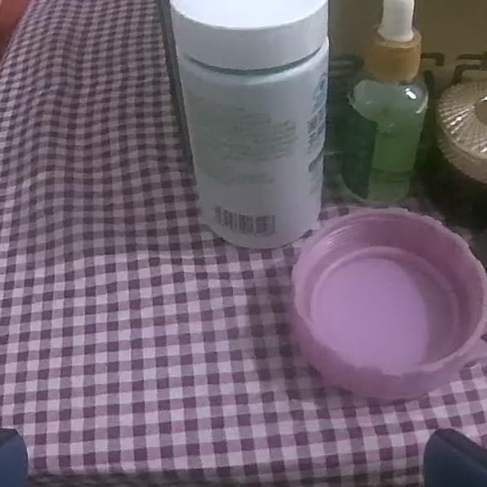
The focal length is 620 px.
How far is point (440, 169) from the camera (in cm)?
24.3
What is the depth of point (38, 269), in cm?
25.6
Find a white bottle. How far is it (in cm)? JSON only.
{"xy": [249, 17], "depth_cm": 17.0}
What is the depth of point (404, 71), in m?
0.210
